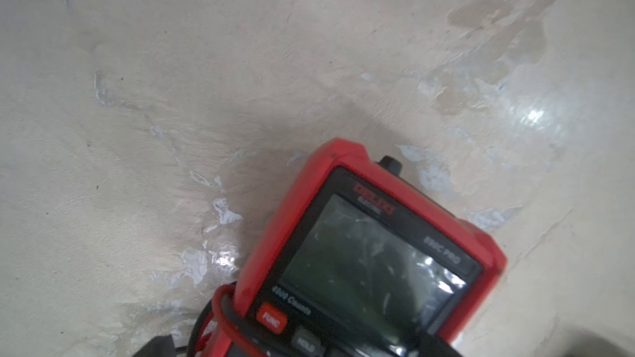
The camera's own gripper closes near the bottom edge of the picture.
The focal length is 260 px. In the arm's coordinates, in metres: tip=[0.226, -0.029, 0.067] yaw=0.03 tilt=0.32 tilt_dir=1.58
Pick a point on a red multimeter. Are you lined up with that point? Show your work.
Red multimeter: at (360, 265)
Spot straight below the gripper: (300, 349)
Gap right in the image ≈ 0.021 m
Gap up in the image ≈ 0.029 m
Image right, in the arm's axes = (cos(yaw), sin(yaw)) = (cos(0.03), sin(0.03)) = (1.000, 0.030)
Image up, in the arm's axes = (-sin(yaw), cos(yaw)) = (-0.030, 1.000)
Move = gap right × image right + gap up × image up = 0.021 × (1.000, 0.030) + 0.029 × (-0.030, 1.000) = (0.020, 0.030) m
Target = tip + move = (0.226, -0.029) + (0.020, 0.030) = (0.246, 0.001) m
Length of the move = √(0.020² + 0.030²) = 0.036 m
Lined up (within 0.02 m)? 0.036 ≥ 0.02, so no
